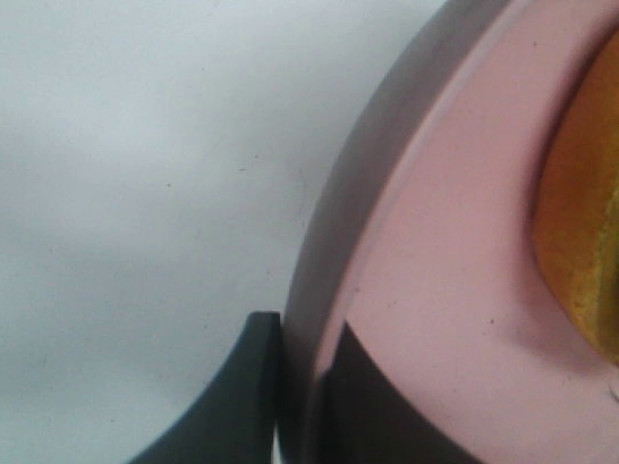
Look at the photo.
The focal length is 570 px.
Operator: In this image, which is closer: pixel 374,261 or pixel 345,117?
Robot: Pixel 374,261
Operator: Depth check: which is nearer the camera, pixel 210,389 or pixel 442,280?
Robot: Pixel 210,389
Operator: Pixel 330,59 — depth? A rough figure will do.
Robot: About 23 cm
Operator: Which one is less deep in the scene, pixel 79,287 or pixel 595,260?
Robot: Pixel 595,260
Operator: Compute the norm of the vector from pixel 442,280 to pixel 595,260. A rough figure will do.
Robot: About 3 cm
